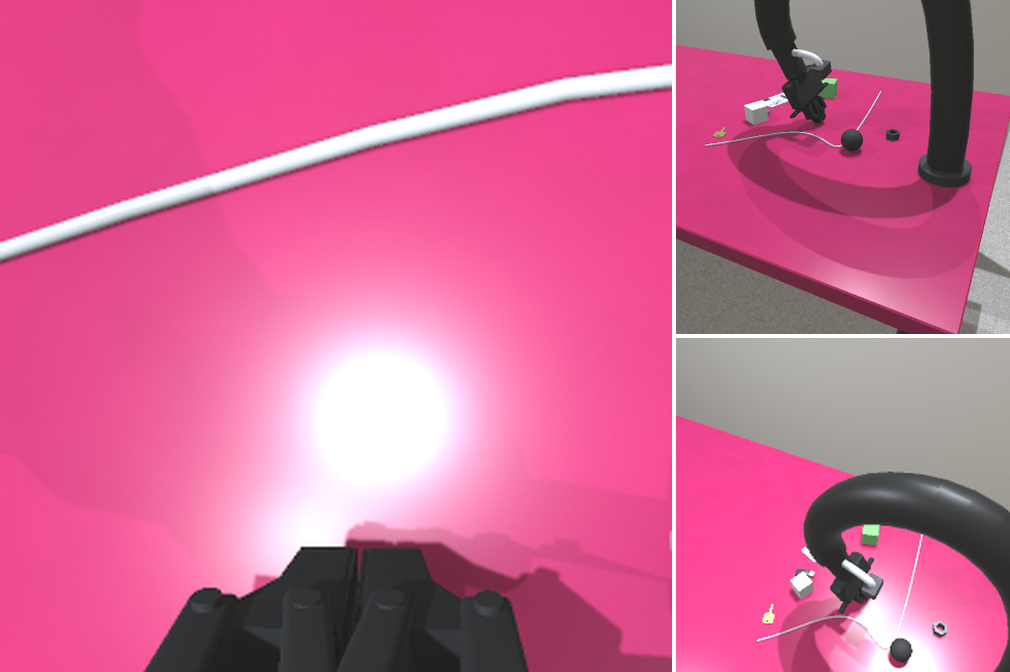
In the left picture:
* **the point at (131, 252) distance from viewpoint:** 151 mm
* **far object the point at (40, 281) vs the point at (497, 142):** the point at (40, 281)
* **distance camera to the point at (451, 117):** 127 mm
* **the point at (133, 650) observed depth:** 137 mm
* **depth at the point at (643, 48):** 120 mm
